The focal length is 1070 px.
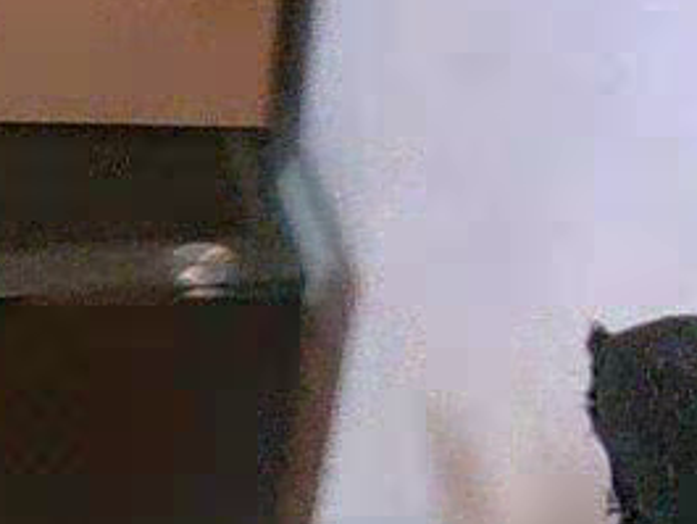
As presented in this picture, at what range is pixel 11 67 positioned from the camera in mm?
514

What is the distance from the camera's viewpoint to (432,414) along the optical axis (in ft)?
1.420

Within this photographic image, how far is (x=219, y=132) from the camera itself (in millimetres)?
546

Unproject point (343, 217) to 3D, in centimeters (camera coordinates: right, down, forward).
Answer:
(-0.4, -2.1, 50.8)

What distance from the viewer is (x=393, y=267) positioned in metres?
0.457

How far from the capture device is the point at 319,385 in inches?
20.63

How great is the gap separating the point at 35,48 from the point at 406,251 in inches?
8.39

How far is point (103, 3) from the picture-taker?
19.57 inches

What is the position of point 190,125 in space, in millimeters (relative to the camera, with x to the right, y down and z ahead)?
(-83, -71, 548)

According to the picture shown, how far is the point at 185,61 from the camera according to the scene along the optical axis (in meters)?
0.523

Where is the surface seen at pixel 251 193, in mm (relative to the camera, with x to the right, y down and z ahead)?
(-48, -33, 510)

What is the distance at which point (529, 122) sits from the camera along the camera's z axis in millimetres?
337

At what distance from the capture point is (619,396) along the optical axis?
0.348 ft
